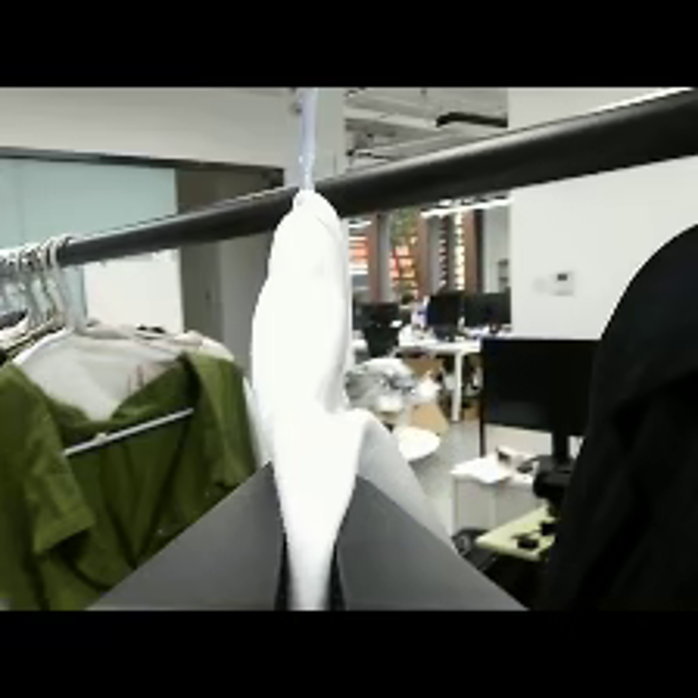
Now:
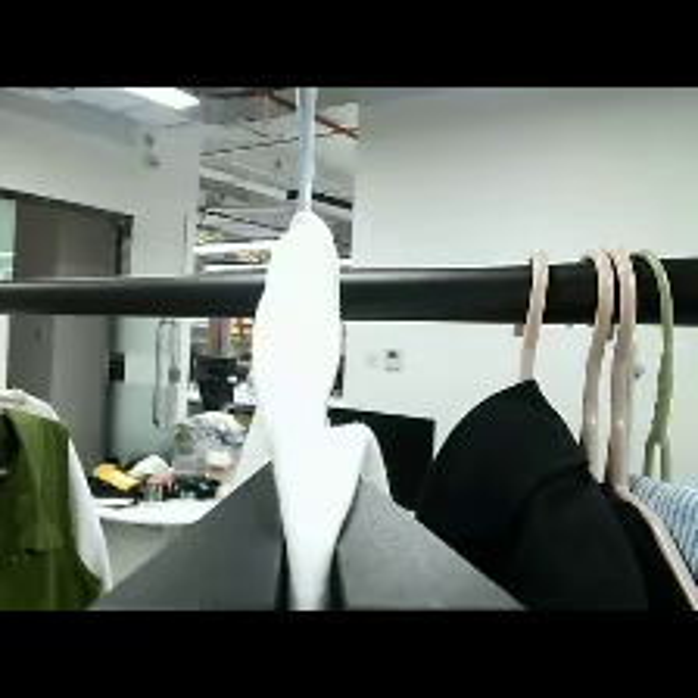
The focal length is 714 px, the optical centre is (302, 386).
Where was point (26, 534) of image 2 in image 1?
[216, 468]
